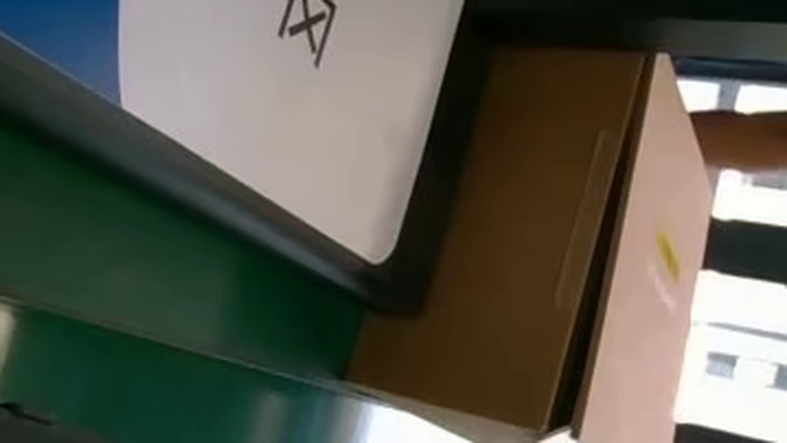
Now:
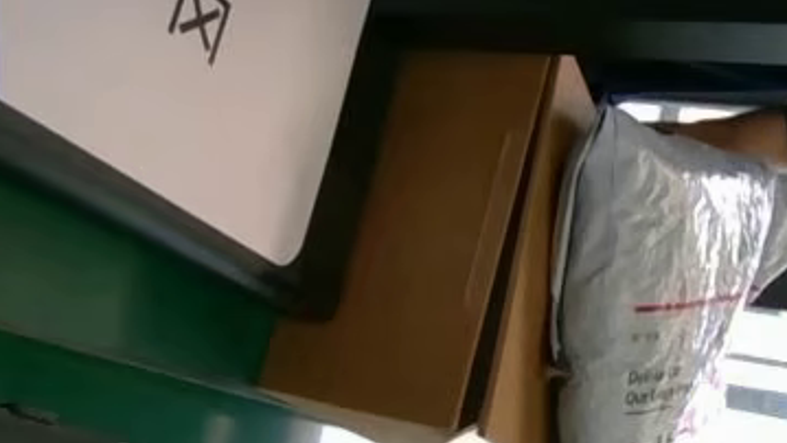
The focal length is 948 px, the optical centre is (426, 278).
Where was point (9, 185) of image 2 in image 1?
[124, 191]
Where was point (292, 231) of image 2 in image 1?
[387, 230]
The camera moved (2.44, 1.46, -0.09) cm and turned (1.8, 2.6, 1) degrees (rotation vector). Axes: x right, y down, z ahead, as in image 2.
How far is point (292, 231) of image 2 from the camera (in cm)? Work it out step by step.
Same point in image 1: (387, 230)
Lens distortion: small
With the camera's turn undone = (387, 230) rotated by (-1.8, -2.6, -1) degrees = (343, 261)
Shift in x = 343 − 292 = 51 px
Pixels from centre = 343 − 426 = -83 px
Depth = (focal length × move right − pixels from centre × move ahead) / shift = (948 × 2.44 − (-83) × (-0.09)) / 51 = (2313.12 − 7.47) / 51 = 2305.65 / 51 = 45.2 cm
